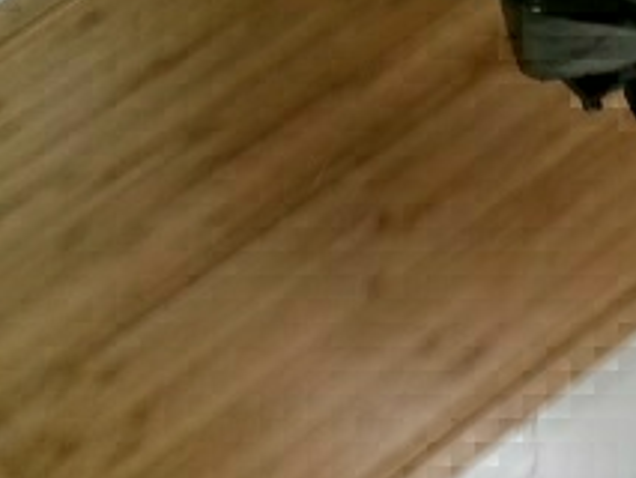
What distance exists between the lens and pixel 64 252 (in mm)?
429

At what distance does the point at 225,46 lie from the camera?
44.1 cm

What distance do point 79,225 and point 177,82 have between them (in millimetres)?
79

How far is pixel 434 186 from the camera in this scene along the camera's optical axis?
41.8 centimetres

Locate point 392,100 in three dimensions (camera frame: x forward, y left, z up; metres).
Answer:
(0.428, -0.034, 0.064)

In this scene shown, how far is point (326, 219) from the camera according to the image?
1.379 ft

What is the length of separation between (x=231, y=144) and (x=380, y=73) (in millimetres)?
76

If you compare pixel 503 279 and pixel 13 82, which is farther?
pixel 13 82

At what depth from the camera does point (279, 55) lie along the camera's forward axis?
438 millimetres

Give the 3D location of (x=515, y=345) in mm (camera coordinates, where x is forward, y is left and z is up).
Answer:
(401, -87, -47)

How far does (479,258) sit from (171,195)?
0.141 m

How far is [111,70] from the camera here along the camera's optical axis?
44.5 cm

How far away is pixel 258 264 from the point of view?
419 mm

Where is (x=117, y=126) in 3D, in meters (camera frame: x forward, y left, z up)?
(0.439, 0.090, 0.051)

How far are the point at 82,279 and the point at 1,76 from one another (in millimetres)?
103

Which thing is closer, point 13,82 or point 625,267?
point 625,267

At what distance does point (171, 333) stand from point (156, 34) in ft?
0.457

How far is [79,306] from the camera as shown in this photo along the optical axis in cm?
42.4

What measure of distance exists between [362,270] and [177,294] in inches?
3.23

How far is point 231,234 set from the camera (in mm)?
423

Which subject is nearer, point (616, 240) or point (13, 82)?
point (616, 240)
